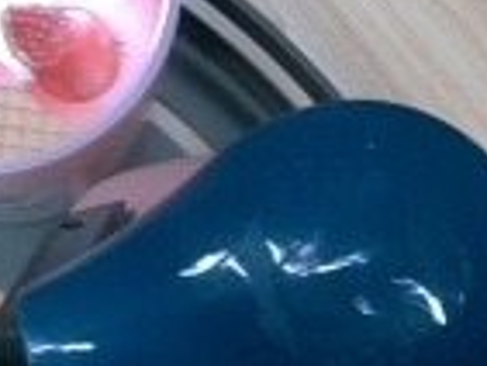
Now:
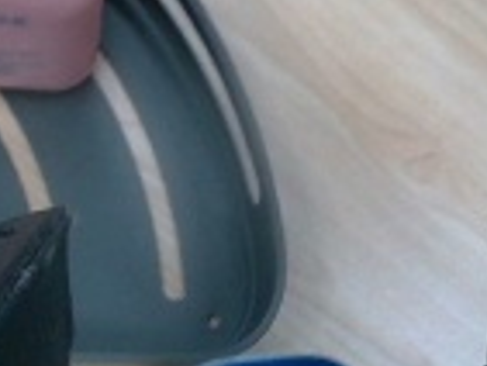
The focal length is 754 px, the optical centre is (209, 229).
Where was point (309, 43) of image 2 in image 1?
out of view
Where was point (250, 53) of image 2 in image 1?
out of view
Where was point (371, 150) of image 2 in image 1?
out of view
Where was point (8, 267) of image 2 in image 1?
on the gripper
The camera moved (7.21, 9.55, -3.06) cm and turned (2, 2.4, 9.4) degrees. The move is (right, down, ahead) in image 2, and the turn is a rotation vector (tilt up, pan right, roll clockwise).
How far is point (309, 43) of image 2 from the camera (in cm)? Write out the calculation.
Same point in image 1: out of view, so can't triangulate
Depth ≈ 28.7 cm
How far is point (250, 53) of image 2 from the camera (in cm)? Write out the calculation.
Same point in image 1: out of view, so can't triangulate
Depth ≈ 28.3 cm
